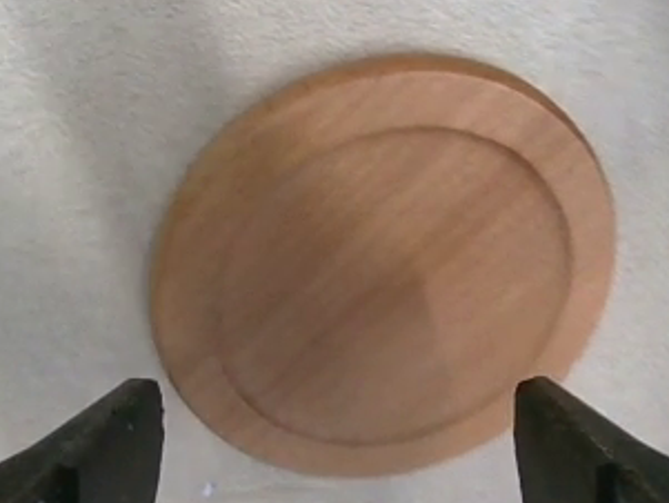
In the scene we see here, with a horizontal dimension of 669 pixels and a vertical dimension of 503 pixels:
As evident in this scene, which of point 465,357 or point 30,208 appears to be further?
point 465,357

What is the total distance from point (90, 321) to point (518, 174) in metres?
0.083

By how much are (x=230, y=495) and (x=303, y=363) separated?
41 mm

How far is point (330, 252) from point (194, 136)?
1.23 inches

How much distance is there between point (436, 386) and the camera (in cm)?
17.7

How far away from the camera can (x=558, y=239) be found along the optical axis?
166 mm

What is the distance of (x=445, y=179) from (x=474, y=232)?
0.013 m

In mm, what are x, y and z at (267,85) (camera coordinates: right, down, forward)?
(-11, -27, 147)

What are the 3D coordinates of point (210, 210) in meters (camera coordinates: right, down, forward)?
(-0.021, -0.007, 0.148)

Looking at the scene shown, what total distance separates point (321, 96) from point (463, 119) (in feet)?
0.082

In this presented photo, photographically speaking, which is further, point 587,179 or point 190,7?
point 587,179

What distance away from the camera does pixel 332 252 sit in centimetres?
15.8

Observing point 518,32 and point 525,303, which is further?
point 525,303

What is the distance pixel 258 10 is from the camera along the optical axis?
14.1 cm

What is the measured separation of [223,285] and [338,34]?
0.048 meters

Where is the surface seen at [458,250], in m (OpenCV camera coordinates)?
(0.023, 0.000, 0.163)

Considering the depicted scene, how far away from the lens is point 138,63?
0.461 ft

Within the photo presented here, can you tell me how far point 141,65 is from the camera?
0.462 ft

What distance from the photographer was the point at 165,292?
15.4cm

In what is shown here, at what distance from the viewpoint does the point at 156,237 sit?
0.156m

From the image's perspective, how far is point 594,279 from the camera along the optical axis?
172 mm
